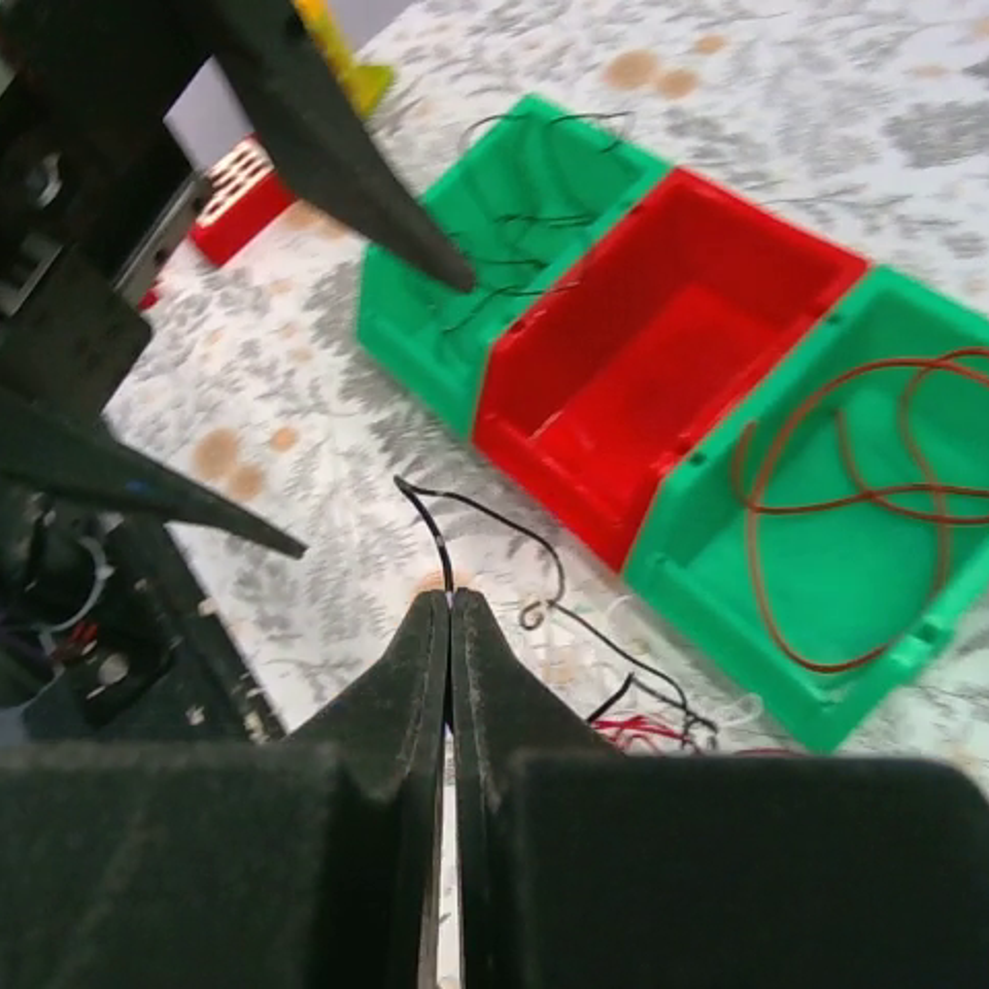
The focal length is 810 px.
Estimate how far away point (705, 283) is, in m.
0.473
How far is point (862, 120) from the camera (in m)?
0.492
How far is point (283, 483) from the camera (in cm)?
53.6
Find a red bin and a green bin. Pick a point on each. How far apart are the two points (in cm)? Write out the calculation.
Red bin: at (666, 351), depth ≈ 47.1 cm
Green bin: at (893, 497), depth ≈ 39.1 cm
Difference in the image plane ≈ 12.4 cm
Depth difference = 47.1 - 39.1 = 8.0 cm
Straight-line distance = √(difference in the image plane² + depth difference²) = √(12.4² + 8.0²) = 14.8 cm
